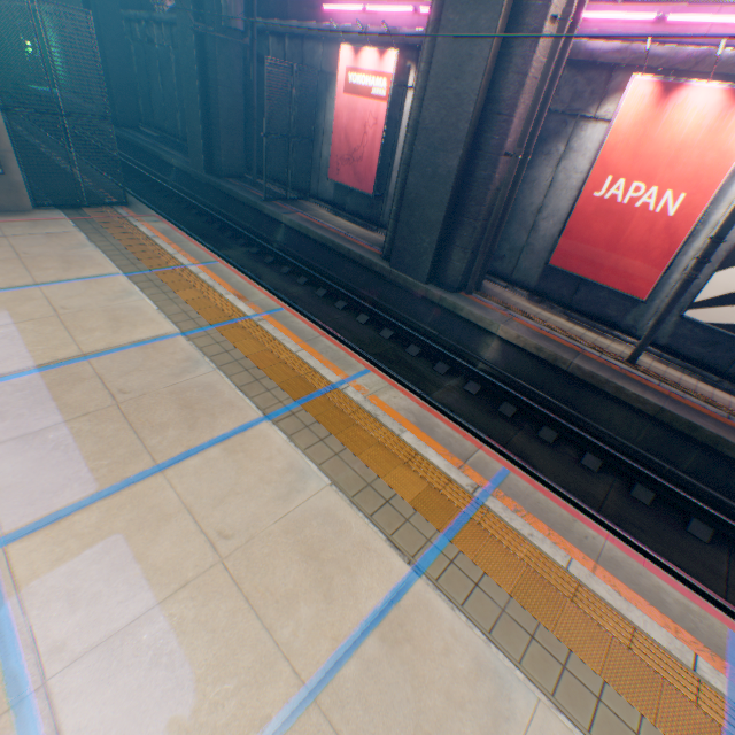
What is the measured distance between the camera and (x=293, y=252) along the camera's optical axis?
14.5 metres

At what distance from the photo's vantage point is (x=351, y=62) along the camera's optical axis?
42.3 ft

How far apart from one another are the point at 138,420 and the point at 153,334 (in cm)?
231

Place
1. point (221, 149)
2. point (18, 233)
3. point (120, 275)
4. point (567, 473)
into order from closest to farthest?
point (567, 473) < point (120, 275) < point (18, 233) < point (221, 149)

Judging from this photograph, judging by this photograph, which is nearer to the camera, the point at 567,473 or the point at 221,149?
the point at 567,473

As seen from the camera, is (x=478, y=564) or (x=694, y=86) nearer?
(x=478, y=564)

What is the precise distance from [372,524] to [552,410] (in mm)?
6750

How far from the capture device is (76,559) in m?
3.69

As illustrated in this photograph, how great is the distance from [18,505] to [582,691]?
6124 mm

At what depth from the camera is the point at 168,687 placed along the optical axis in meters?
3.05

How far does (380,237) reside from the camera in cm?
1470

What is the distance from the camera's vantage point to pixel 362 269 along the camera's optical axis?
12922 millimetres

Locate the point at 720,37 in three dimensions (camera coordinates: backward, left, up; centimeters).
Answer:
(-454, -437, 408)

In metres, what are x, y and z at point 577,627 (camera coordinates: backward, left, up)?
(-4.00, -2.28, -2.83)

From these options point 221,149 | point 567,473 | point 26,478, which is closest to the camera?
point 26,478

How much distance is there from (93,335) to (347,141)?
38.8ft

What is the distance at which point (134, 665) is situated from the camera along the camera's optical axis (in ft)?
10.3

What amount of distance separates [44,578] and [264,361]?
13.6ft

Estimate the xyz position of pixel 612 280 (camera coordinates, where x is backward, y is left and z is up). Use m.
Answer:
(-9.68, -6.46, 2.28)

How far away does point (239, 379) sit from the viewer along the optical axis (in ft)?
20.8

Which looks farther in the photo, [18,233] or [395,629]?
[18,233]

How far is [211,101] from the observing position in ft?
54.3

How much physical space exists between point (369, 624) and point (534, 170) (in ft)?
39.1
